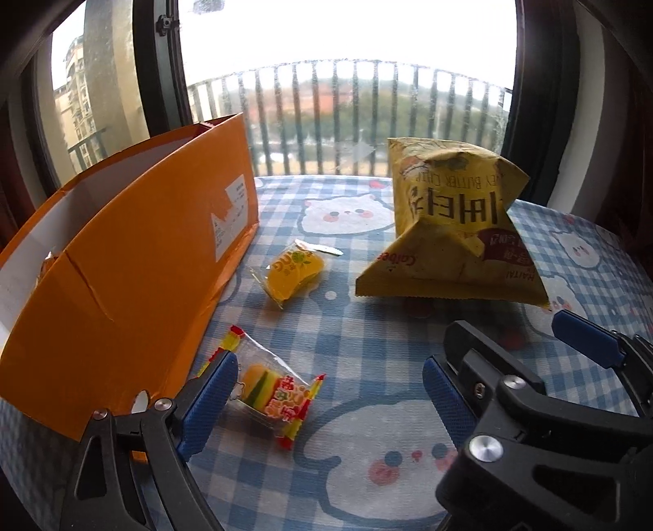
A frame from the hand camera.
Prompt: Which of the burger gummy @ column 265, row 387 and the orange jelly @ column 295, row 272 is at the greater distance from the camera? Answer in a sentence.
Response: The orange jelly, it's more distant.

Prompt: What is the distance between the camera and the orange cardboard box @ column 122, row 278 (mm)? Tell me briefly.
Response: Close to 81 mm.

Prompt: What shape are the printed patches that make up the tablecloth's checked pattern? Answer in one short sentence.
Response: They are small squares.

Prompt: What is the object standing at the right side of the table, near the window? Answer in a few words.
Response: A yellow snack bag

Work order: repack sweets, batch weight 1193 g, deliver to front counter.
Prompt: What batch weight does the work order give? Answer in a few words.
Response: 1193 g

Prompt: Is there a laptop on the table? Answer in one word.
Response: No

